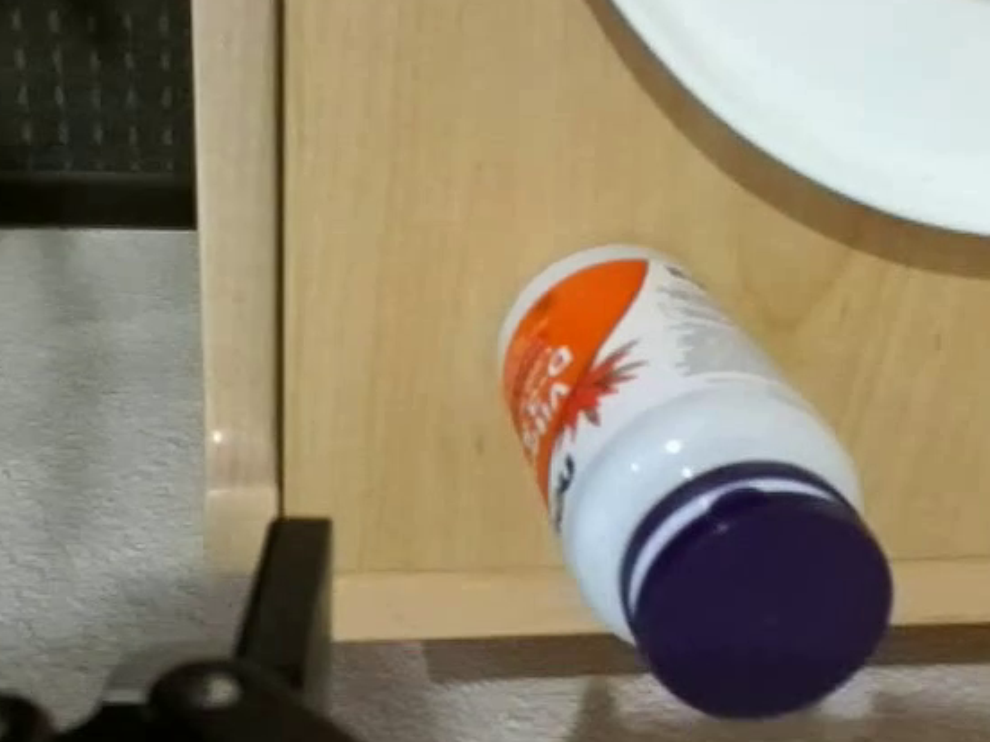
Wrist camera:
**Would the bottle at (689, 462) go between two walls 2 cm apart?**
no

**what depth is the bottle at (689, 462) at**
approx. 8.3 in

